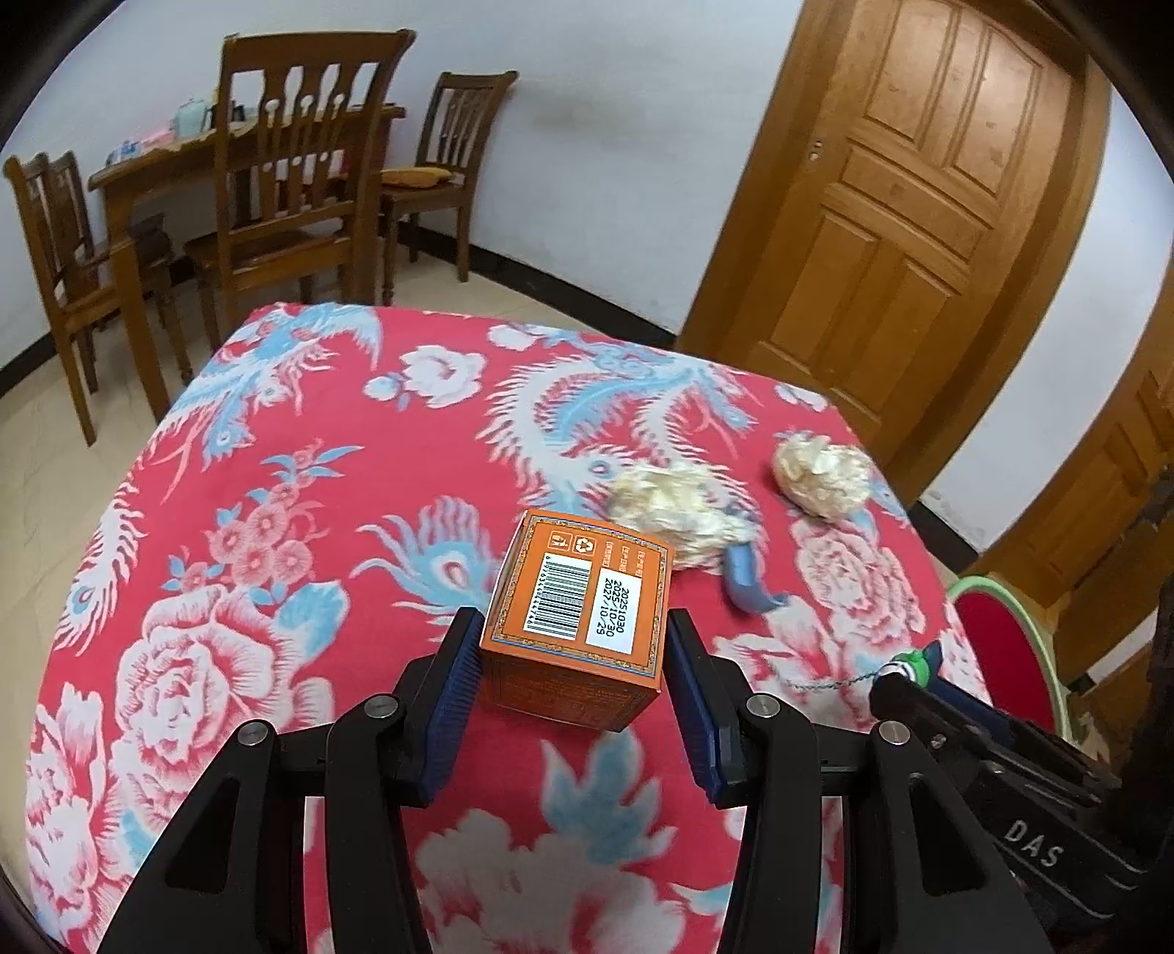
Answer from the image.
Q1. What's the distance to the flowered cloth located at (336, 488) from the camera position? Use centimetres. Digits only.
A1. 20.5

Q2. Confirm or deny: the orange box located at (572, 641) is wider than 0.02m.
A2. Yes

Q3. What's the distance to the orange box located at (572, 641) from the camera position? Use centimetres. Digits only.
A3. 10.3

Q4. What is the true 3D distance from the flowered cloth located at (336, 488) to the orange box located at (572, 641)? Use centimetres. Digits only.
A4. 16.3

